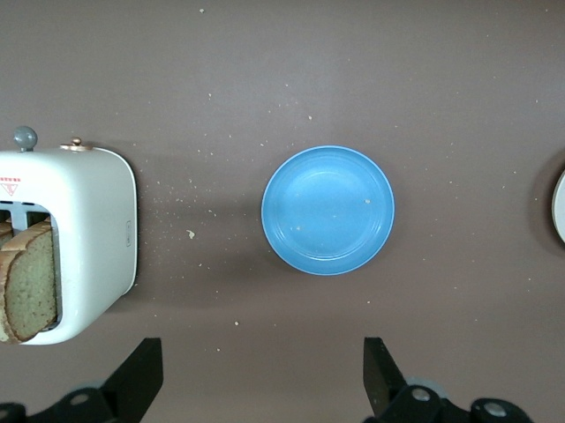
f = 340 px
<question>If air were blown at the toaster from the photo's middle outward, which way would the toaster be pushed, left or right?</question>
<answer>Left.</answer>
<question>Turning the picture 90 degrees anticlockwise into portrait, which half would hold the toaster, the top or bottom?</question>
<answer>Bottom.</answer>
